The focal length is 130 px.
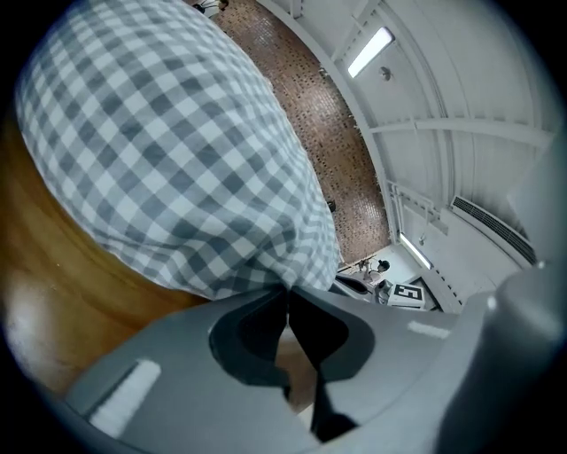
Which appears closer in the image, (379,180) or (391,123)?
(391,123)

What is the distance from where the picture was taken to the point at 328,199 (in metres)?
3.299

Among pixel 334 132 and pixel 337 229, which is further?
pixel 337 229

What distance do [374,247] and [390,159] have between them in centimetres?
307.1

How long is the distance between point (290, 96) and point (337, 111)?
1.038 metres

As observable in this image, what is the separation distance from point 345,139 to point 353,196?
1.426 meters

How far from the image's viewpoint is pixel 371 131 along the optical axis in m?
2.421

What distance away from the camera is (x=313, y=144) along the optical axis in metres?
2.617

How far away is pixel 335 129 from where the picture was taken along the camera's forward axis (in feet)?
8.101

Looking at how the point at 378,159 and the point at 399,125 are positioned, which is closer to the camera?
the point at 399,125

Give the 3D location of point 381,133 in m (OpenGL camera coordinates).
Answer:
(2.131, 2.016, -2.376)

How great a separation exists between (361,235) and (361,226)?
0.353 m

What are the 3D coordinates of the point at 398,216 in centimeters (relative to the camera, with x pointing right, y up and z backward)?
(337.4, 14.0, -344.8)

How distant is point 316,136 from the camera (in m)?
2.542

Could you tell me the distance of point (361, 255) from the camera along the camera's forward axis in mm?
4494

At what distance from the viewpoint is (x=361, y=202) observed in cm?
339.5

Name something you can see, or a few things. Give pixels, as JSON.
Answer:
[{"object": "checked pillowcase", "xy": [176, 160]}]

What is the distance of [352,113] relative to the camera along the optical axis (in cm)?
228.4
